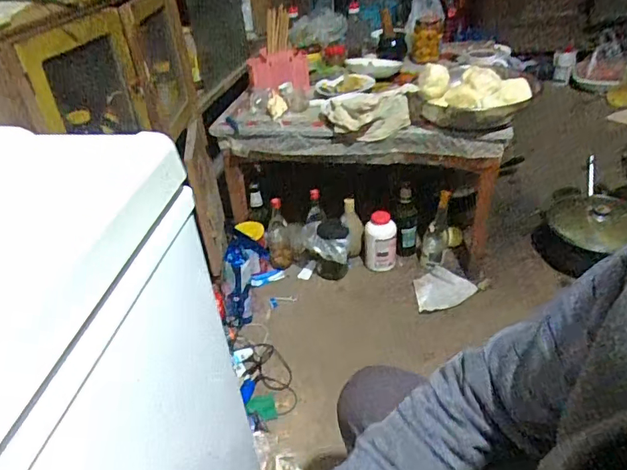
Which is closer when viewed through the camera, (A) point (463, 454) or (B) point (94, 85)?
(A) point (463, 454)

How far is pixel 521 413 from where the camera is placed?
1.250ft

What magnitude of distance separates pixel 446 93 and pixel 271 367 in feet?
2.75

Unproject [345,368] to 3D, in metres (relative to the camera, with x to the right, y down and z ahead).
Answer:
(0.084, 0.352, 1.278)

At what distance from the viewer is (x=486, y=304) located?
55.81 inches

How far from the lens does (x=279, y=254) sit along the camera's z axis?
5.040ft

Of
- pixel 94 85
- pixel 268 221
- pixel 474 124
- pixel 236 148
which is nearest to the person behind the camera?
pixel 94 85

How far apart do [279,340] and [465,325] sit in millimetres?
535

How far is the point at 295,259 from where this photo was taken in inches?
61.58

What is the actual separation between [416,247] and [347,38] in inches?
34.39

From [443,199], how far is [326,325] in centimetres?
49.8

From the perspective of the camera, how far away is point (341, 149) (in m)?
1.33

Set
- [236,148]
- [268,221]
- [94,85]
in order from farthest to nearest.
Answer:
1. [268,221]
2. [236,148]
3. [94,85]

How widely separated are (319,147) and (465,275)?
596 millimetres

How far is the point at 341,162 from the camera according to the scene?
135.7cm

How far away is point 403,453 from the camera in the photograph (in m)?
0.43

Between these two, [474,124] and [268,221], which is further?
[268,221]

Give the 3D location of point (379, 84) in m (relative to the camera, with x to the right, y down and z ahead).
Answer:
(0.216, -0.496, 1.608)

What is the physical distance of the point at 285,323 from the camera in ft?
4.32

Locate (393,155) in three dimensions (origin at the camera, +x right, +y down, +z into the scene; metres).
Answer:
(0.212, -0.212, 1.306)

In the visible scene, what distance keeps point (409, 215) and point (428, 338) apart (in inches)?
14.92

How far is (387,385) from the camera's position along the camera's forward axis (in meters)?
0.67
